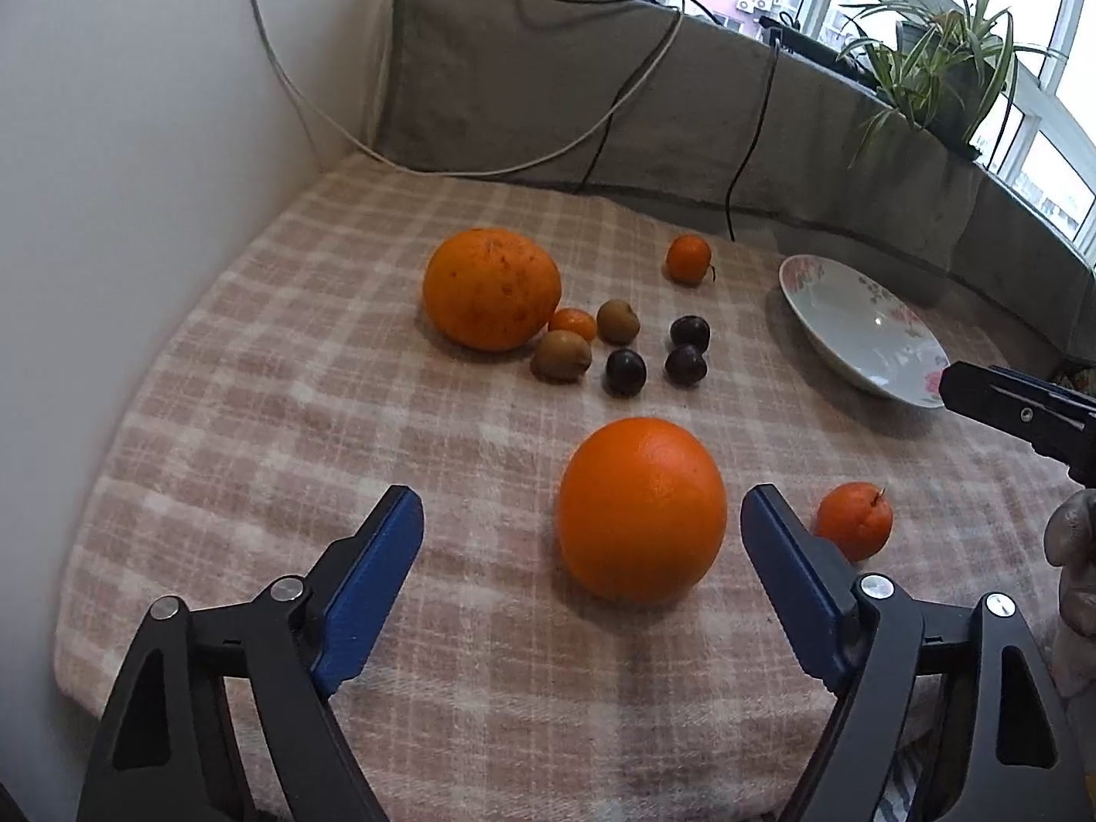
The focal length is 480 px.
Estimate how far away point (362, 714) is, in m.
0.12
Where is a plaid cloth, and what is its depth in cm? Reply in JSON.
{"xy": [508, 708], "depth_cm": 13.2}
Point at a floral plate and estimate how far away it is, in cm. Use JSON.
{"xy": [861, 328], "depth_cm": 37.1}
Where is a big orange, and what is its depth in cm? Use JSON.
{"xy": [641, 496], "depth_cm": 15.4}
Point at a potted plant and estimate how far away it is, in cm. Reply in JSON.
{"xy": [925, 69], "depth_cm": 25.8}
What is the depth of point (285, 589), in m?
0.07
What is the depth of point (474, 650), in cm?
14.5
